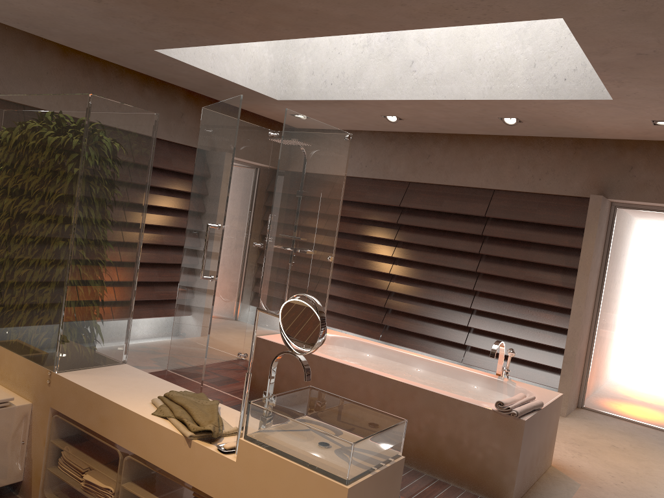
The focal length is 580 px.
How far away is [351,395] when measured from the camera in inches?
149

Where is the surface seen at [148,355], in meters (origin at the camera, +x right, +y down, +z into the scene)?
(-1.65, 0.96, 5.17)

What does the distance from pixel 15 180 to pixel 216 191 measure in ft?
5.26

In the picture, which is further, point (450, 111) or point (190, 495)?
point (450, 111)

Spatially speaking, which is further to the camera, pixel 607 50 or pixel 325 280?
pixel 325 280

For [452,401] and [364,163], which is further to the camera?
[364,163]

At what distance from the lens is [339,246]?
22.3 feet

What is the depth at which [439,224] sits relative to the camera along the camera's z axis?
612cm

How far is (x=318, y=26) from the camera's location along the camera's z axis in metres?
3.23

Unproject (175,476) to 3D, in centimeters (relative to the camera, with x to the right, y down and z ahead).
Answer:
(-56, 82, 207)

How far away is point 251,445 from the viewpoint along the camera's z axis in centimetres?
183

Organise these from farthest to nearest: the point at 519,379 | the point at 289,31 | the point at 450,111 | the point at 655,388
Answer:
the point at 519,379
the point at 655,388
the point at 450,111
the point at 289,31

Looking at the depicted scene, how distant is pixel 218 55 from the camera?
480cm

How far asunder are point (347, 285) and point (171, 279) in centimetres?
202

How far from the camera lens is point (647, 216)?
5319mm

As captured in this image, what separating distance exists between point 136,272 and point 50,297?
1.26ft

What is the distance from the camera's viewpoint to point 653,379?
5.23m

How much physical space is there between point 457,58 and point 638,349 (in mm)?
3161

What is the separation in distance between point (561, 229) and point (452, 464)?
2943 mm

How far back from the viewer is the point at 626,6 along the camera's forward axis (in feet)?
7.94

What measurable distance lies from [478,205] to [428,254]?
74 cm

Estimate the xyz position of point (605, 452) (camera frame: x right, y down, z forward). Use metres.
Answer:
(2.07, 1.54, 4.35)

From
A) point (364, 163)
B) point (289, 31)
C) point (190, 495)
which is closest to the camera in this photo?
point (190, 495)
